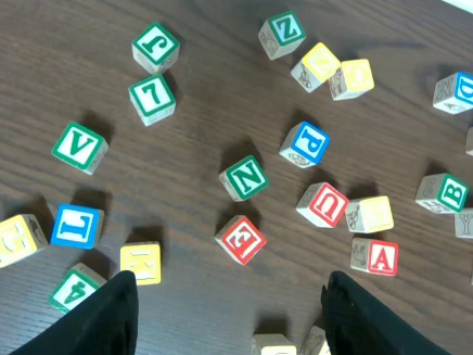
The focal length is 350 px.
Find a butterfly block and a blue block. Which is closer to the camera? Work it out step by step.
Butterfly block: pixel (156, 43), depth ≈ 29.9 cm
Blue block: pixel (79, 219), depth ≈ 26.9 cm
Compare the depths: 26.9 < 29.9
Answer: blue block
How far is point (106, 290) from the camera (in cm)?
8.0
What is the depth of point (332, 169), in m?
0.350
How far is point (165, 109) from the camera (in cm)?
29.4
